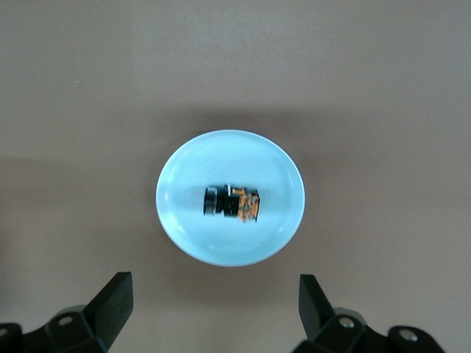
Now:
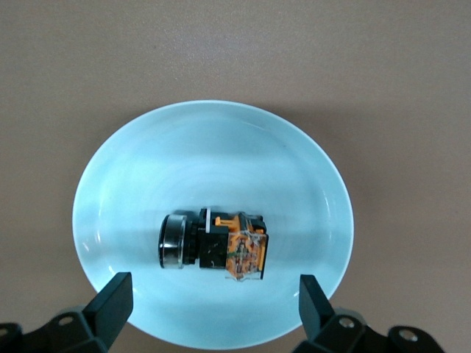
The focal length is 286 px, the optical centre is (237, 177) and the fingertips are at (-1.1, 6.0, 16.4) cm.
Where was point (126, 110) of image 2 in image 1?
[189, 131]
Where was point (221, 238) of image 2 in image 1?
[235, 199]
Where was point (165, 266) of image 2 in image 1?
[206, 214]
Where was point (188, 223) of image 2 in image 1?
[218, 192]
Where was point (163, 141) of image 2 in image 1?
[205, 148]
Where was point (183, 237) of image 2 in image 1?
[216, 199]
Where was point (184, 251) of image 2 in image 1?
[216, 206]
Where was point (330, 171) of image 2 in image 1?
[293, 168]
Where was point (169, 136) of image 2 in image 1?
[209, 145]
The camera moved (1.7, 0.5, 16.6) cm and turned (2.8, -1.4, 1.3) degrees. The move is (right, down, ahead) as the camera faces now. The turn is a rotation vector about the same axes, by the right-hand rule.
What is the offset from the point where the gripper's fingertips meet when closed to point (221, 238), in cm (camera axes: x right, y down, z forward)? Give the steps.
In image 1: (235, 199)
Lens distortion: small
With the camera's turn undone = (235, 199) rotated by (-2.8, 1.4, -1.3) degrees = (243, 213)
Shift in y = 213 - 238 = -25 px
Pixels from centre = 213 - 177 = 36 px
Depth = (focal length · move down - pixels from centre · move ahead) / shift = (286 · 0.5 - 36 · 16.6) / (-25) = (143 - 597.6) / (-25) = -454.6 / (-25) = 18.2 cm
Right of the camera = (x - centre x) · depth / focal length = (221 - 237) · 18.2 / 286 = -1.0 cm
Down from the camera = (y - centre y) · depth / focal length = (238 - 177) · 18.2 / 286 = 3.9 cm
From the fingertips = (right, down, depth) - fingertips = (-1.0, 3.9, 18.2) - (-1.1, 6.0, 16.4) = (0.1, -2.1, 1.8) cm
Between the fingers? no
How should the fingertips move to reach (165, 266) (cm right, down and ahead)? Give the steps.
In image 1: (206, 214)
Lens distortion: small
With the camera's turn undone = (206, 214) rotated by (-2.8, 1.4, -1.3) degrees = (214, 229)
Shift in x = 214 - 165 = 49 px
Pixels from centre = 214 - 237 = -23 px
Depth = (focal length · move right - pixels from centre · move ahead) / shift = (286 · 1.7 - (-23) · 16.6) / 49 = (486.2 - (-381.8)) / 49 = 868 / 49 = 17.7 cm
Right of the camera = (x - centre x) · depth / focal length = (165 - 237) · 17.7 / 286 = -4.5 cm
Down from the camera = (y - centre y) · depth / focal length = (266 - 177) · 17.7 / 286 = 5.5 cm
From the fingertips = (right, down, depth) - fingertips = (-4.5, 5.5, 17.7) - (-1.1, 6.0, 16.4) = (-3.4, -0.5, 1.3) cm
Between the fingers? maybe
